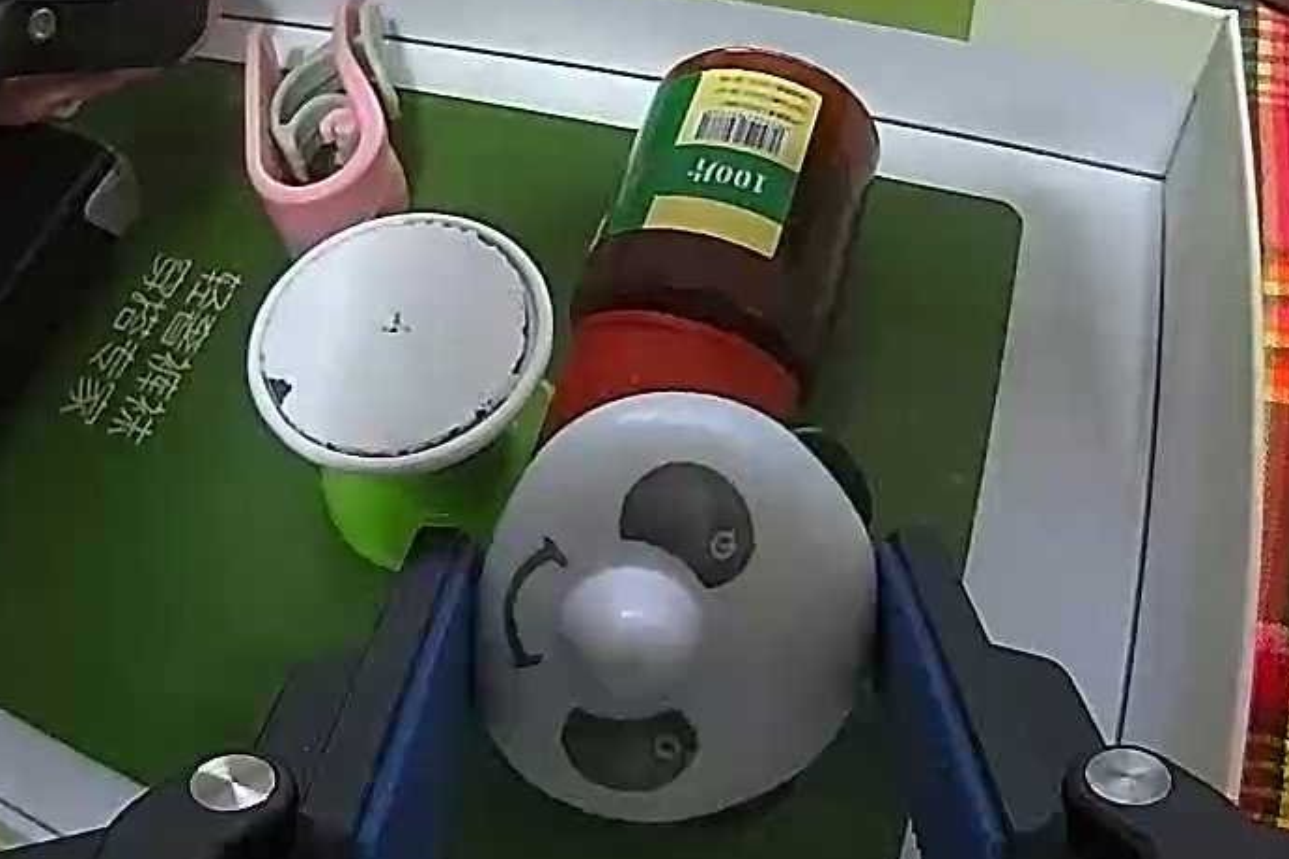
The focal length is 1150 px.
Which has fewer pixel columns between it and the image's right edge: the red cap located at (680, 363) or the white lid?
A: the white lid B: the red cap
B

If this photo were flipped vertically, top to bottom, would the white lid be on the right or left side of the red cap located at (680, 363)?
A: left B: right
A

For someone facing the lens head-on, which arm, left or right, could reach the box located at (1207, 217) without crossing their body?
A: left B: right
A

